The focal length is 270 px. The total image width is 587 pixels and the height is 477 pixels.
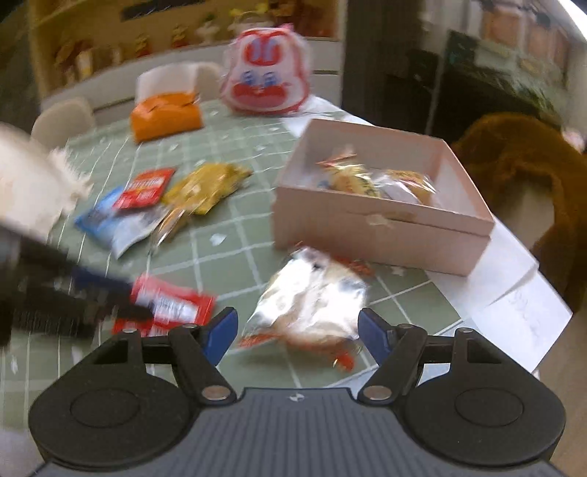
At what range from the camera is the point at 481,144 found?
543 mm

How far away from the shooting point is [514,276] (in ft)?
0.74

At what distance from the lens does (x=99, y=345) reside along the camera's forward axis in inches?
6.72

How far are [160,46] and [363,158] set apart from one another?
4.805ft

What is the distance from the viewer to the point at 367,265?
0.795 ft

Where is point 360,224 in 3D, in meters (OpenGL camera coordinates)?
(0.052, 0.019, -0.221)

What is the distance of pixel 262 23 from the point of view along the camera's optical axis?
108.8cm

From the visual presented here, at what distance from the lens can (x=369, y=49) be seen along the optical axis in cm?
213.6

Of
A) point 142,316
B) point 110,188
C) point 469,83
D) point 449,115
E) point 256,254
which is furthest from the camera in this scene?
point 449,115

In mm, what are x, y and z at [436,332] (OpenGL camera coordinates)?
(112, -67, -192)

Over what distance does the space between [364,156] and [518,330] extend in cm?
29.4

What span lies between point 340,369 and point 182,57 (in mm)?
1411

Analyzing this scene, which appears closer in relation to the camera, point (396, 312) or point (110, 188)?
point (396, 312)

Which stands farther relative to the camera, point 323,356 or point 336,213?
point 336,213

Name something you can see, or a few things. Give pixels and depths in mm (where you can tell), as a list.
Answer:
- clear wrapper [312, 297]
- brown plush [514, 165]: 463 mm
- pink box [382, 228]: 219 mm

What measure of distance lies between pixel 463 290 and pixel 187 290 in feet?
0.82

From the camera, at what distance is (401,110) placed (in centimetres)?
203.7

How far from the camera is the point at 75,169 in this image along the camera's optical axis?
0.42 m
